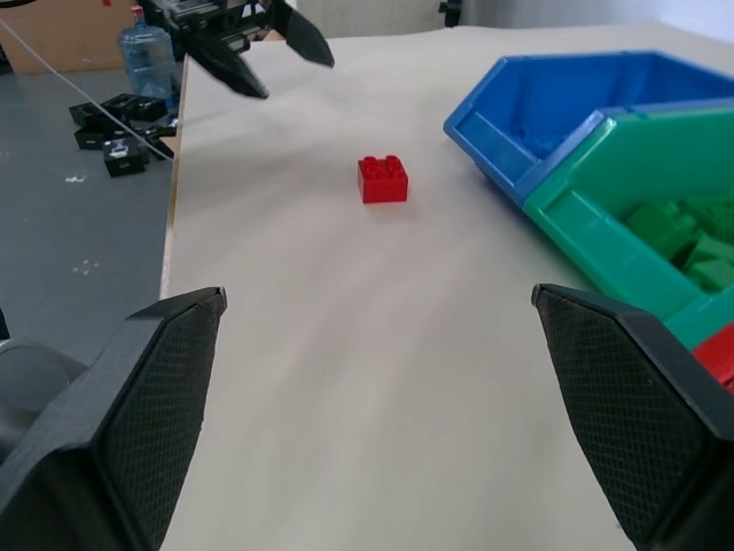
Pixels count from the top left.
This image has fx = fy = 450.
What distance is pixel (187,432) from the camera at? 0.077 m
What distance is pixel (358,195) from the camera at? 0.327 m
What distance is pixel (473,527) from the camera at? 0.153 m
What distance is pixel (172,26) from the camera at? 0.311 m
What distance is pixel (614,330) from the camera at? 0.073 m
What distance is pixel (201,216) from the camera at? 0.304 m
